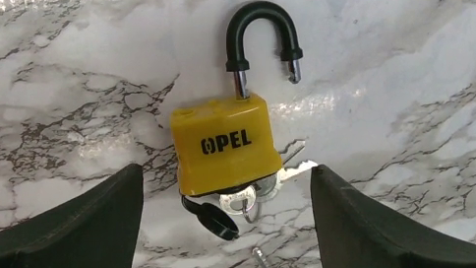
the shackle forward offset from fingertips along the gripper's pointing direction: 2.6 inches
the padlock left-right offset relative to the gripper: 0.1 inches to the left
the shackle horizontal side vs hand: Right
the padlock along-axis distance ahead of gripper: 0.9 inches
